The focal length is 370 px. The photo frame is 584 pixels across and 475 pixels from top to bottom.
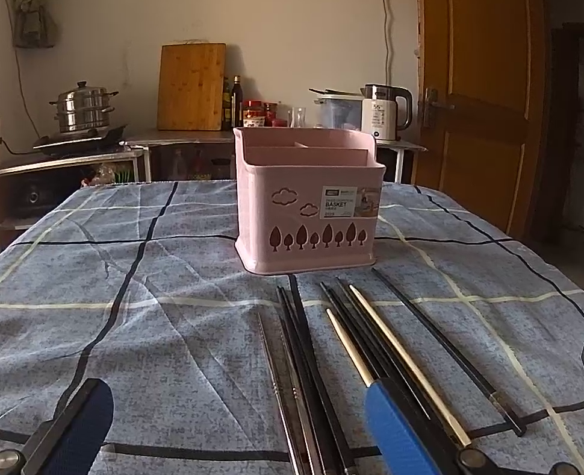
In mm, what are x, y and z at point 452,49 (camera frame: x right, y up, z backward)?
(737, 848, -1397)

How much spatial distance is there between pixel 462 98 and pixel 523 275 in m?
1.371

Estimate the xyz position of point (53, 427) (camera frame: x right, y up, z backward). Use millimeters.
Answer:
(-58, -46, -68)

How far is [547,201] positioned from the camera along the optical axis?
269.0 cm

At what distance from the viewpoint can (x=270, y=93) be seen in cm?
171.6

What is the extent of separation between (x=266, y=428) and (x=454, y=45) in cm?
172.4

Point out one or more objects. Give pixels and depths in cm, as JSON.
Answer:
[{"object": "kettle", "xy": [384, 113], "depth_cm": 137.5}, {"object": "pink divided basket", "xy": [309, 210], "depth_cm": 36.7}, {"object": "blue checked cloth", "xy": [65, 318], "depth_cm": 27.0}, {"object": "cutting board", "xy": [192, 87], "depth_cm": 159.8}, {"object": "steamer pot", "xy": [83, 116], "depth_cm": 131.0}]

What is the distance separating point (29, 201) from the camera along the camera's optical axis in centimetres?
133.5

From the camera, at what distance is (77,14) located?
139.4 centimetres

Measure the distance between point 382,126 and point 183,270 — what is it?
1230 mm

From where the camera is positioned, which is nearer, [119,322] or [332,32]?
[119,322]

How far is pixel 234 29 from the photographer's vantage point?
158.7 cm

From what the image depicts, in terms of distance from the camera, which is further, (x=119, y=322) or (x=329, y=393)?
(x=119, y=322)

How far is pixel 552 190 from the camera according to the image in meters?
2.665

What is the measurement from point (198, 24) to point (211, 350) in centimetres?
175.7

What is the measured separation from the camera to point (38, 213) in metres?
1.346

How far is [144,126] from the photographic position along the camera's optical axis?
65.86 inches

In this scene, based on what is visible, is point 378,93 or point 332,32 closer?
point 378,93
